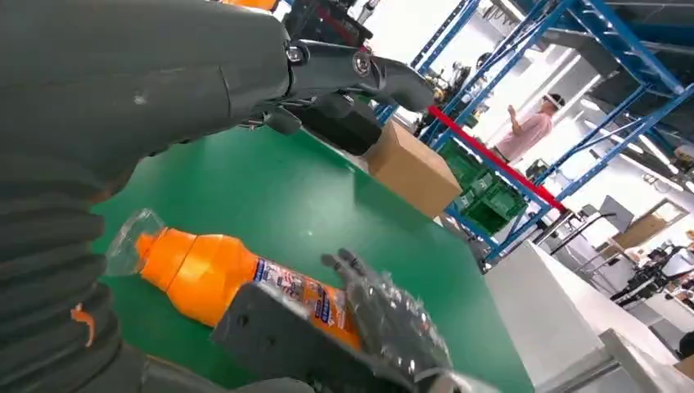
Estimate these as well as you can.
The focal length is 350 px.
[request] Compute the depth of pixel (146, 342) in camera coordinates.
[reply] Roughly 10.7 inches.
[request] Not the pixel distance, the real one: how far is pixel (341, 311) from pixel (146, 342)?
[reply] Roughly 6.6 inches.
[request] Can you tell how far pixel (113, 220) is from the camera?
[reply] Roughly 12.7 inches.
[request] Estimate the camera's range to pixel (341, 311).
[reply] Roughly 13.6 inches.
